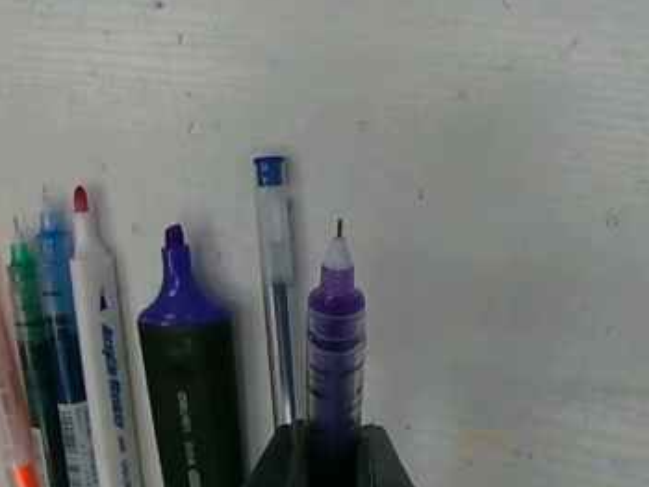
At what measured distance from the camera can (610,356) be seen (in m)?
0.193

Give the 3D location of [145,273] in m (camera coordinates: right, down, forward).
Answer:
(-0.053, 0.009, 0.218)

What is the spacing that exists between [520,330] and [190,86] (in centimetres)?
11.3

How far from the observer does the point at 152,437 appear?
0.741 feet

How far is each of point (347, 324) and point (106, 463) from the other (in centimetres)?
13.2

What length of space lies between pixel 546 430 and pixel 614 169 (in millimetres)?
74

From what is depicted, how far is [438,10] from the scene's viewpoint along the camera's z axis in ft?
0.622

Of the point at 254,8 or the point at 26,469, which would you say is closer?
the point at 254,8

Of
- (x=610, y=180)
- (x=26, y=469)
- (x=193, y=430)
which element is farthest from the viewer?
(x=26, y=469)

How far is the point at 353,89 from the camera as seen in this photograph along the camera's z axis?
0.197 meters

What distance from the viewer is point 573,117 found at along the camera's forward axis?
0.186 m

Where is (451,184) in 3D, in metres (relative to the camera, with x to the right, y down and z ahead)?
(0.034, -0.016, 0.195)

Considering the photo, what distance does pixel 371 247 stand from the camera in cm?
20.2

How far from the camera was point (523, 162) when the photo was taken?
191mm

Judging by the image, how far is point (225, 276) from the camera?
0.697 feet

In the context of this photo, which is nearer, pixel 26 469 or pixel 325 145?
pixel 325 145

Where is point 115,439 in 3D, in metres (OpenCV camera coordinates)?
(-0.063, 0.060, 0.219)

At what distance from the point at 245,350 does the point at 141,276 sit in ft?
0.125

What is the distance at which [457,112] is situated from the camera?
0.192 metres

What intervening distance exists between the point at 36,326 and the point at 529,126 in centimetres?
15.4

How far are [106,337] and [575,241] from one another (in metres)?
0.136

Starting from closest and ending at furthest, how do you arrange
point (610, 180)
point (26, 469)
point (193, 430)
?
1. point (610, 180)
2. point (193, 430)
3. point (26, 469)

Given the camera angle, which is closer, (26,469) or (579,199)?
(579,199)
